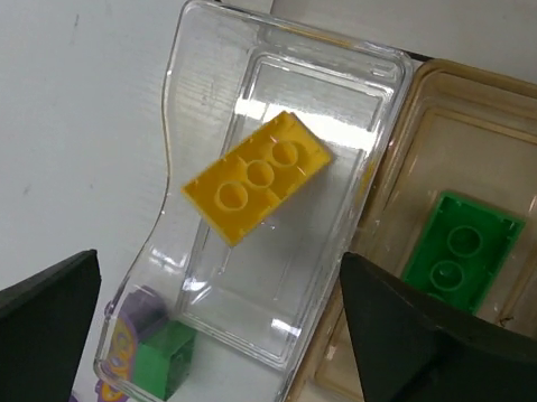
If a text caption were centered exactly between the yellow brick seen at (241,188) and the green brick seen at (468,239), on which side of the caption would the yellow brick seen at (241,188) be: left or right?
=> Left.
Sweeping your eyes across from the right edge, would the green brick seen at (468,239) be seen after or before the midpoint?
=> Before.
